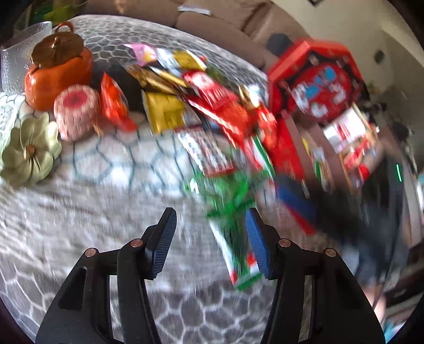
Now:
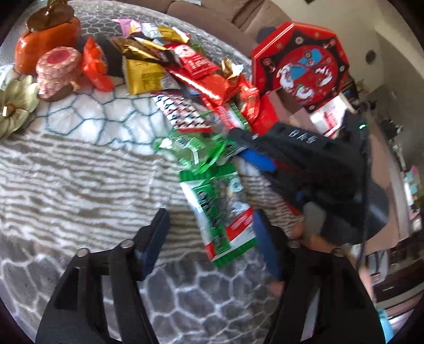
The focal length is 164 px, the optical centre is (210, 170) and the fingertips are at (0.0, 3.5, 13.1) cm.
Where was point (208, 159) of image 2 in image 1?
[233, 198]
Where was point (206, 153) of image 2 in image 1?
[231, 193]
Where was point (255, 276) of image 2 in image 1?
[268, 293]
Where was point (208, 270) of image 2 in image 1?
[230, 292]
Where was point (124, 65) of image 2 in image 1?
[145, 101]
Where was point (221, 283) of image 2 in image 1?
[240, 302]
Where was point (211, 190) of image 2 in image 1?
[234, 224]
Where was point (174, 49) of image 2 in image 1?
[193, 80]
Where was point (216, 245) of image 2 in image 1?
[238, 271]
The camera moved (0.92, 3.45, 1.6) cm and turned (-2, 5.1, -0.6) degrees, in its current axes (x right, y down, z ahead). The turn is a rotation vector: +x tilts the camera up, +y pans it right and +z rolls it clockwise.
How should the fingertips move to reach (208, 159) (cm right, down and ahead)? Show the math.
In image 1: (233, 198)
Lens distortion: small
Without the rotation = (233, 198) rotated by (2, -5.1, 0.6) degrees = (218, 192)
Shift in y = 192 - 159 = 33 px
Pixels from centre = 192 - 170 = 22 px
Depth = (focal length * move down - pixels from centre * move ahead) / shift = (164 * 3.45 - 22 * 1.6) / 33 = (565.8 - 35.2) / 33 = 530.6 / 33 = 16.1 cm
Right of the camera = (x - centre x) * depth / focal length = (208 - 210) * 16.1 / 164 = -0.2 cm
Down from the camera = (y - centre y) * depth / focal length = (159 - 170) * 16.1 / 164 = -1.1 cm
Offset = (right, down, depth) - fingertips = (-0.2, -1.1, 16.1) - (0.0, 3.5, 13.1) = (-0.2, -4.6, 3.0) cm
Would the fingertips close on that exact spot? no
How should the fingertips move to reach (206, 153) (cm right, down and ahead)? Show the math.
In image 1: (231, 193)
Lens distortion: small
Without the rotation = (231, 193) rotated by (2, -5.1, 0.6) degrees = (216, 187)
Shift in y = 187 - 153 = 34 px
Pixels from centre = 187 - 170 = 17 px
Depth = (focal length * move down - pixels from centre * move ahead) / shift = (164 * 3.45 - 17 * 1.6) / 34 = (565.8 - 27.2) / 34 = 538.6 / 34 = 15.8 cm
Right of the camera = (x - centre x) * depth / focal length = (206 - 210) * 15.8 / 164 = -0.4 cm
Down from the camera = (y - centre y) * depth / focal length = (153 - 170) * 15.8 / 164 = -1.6 cm
Offset = (right, down, depth) - fingertips = (-0.4, -1.6, 15.8) - (0.0, 3.5, 13.1) = (-0.4, -5.1, 2.7) cm
Would the fingertips close on that exact spot? no
